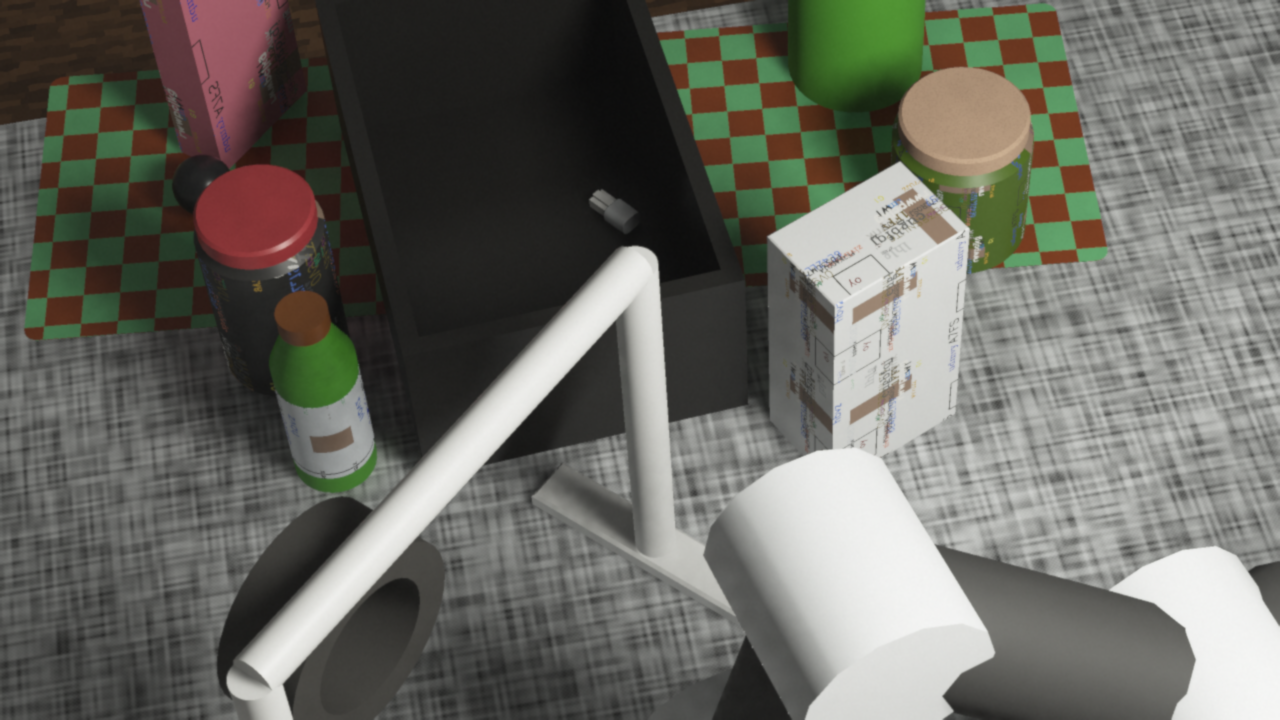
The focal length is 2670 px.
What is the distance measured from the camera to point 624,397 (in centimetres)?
143.2

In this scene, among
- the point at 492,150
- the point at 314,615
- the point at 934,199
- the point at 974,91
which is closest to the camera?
the point at 314,615

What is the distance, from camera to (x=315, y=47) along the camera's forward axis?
2.93 m

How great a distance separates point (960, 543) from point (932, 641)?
39.5cm

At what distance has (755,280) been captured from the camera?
168.1 centimetres

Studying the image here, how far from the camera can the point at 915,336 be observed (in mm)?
1519

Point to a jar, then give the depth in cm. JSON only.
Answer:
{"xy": [261, 261], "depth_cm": 153.9}

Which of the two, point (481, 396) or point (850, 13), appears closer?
point (481, 396)

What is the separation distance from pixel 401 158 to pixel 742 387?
0.30 metres

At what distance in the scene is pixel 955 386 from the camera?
1.59 meters

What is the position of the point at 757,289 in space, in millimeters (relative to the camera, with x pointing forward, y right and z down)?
(1678, 74, -44)

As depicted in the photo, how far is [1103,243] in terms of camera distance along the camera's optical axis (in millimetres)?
1686

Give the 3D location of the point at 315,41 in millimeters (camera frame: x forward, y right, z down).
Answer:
(2939, -358, -351)

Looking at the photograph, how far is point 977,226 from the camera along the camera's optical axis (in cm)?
163.3

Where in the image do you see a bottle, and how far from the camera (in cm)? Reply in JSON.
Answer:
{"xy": [321, 396], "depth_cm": 152.3}

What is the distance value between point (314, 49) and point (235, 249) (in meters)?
1.43

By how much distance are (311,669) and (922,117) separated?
56.4 centimetres

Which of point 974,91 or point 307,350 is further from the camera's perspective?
point 974,91

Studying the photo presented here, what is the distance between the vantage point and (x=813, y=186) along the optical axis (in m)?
1.73
